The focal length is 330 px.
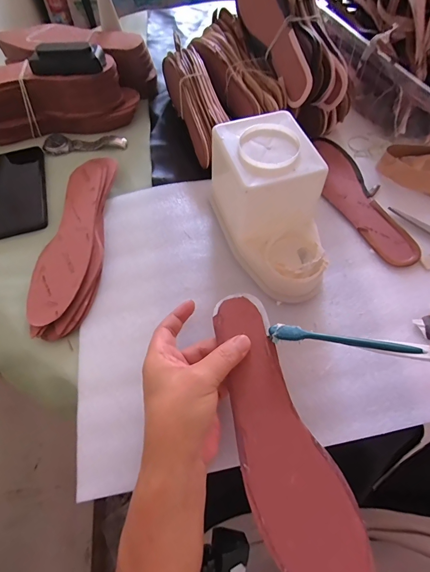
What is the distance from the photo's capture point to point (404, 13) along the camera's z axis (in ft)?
1.712

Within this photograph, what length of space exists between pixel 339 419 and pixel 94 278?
320 millimetres

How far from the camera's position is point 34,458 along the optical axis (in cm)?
60.8

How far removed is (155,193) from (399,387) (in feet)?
1.286

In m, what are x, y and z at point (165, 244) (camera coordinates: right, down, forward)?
(-0.064, -0.054, 0.434)

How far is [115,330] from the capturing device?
38.7 centimetres

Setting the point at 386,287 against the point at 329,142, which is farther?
the point at 329,142

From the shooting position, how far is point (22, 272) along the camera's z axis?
45.2 centimetres

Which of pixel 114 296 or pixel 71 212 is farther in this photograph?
pixel 71 212

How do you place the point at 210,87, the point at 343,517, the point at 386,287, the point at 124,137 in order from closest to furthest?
1. the point at 343,517
2. the point at 386,287
3. the point at 210,87
4. the point at 124,137

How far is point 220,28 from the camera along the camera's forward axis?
0.561 m

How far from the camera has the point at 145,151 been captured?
1.772ft

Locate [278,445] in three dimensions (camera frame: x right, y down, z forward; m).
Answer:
(0.053, 0.132, 0.277)

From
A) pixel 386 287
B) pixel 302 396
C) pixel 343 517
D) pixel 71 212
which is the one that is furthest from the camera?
pixel 71 212

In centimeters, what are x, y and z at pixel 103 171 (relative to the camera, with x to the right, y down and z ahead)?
(-16.2, -16.7, 48.5)

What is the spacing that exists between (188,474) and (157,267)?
23.9 centimetres

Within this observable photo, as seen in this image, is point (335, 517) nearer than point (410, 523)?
Yes

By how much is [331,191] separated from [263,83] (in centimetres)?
19.4

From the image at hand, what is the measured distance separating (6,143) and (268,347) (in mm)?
565

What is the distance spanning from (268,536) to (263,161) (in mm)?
337

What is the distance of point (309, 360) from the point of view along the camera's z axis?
1.171 feet

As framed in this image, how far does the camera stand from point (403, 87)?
0.491 m

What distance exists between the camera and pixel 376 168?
497 millimetres
